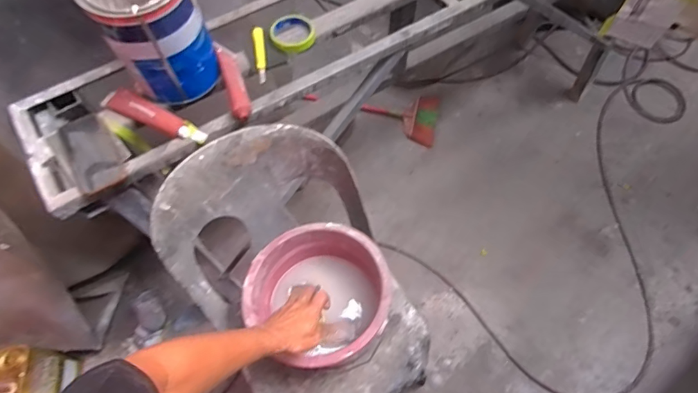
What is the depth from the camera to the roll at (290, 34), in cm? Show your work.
Opposite edges: (269, 34), (316, 34)
Physical size parallel to the image plane: about 10.0 cm
Size in the image = 316 - 269 = 47 px
Focal length: about 430 px
Depth = focal length * physical size / size in the image = 430 * 10.0 / 47 = 91.5 cm
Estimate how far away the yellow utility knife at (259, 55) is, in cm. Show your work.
Opposite edges: (256, 26), (264, 83)
Physical size parallel to the image plane: about 11.7 cm
Size in the image = sqrt((264 - 256)^2 + (83 - 26)^2) = 58 px
Depth = focal length * physical size / size in the image = 430 * 11.7 / 58 = 86.7 cm
